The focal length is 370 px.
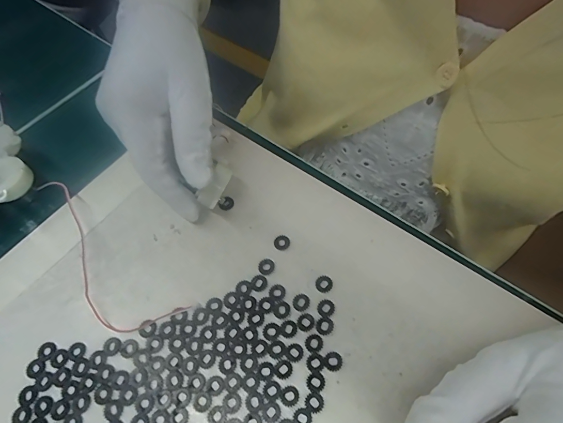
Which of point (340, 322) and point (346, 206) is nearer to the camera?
point (340, 322)

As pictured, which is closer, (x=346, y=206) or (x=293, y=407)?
(x=293, y=407)

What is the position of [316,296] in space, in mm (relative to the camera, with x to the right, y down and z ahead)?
(22, 52, 229)

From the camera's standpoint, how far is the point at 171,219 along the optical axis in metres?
0.263

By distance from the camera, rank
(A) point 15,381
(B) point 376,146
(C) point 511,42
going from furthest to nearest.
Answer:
(B) point 376,146 > (A) point 15,381 > (C) point 511,42

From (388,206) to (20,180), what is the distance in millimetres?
281

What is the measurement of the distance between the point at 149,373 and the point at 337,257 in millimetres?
133

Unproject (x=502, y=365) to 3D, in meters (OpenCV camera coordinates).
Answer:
(0.103, 0.072, 0.173)

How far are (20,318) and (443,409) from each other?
0.251 m

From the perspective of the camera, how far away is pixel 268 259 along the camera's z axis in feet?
0.798

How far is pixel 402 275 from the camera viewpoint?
23.5 cm

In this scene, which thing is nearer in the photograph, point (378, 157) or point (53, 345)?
point (53, 345)

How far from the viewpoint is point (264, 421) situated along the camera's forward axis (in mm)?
199

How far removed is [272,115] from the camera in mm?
376

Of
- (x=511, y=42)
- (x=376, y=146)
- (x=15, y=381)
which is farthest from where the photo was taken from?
(x=376, y=146)

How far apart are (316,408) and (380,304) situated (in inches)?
2.75

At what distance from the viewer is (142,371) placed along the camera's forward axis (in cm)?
21.5

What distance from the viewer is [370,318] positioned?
8.72 inches

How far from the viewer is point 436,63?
21.3cm

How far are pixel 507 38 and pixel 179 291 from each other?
0.237 m

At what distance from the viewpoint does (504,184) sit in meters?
0.234

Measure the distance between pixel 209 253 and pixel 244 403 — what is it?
0.310 ft

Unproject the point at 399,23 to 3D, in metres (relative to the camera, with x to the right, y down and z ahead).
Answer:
(0.067, -0.107, 0.211)
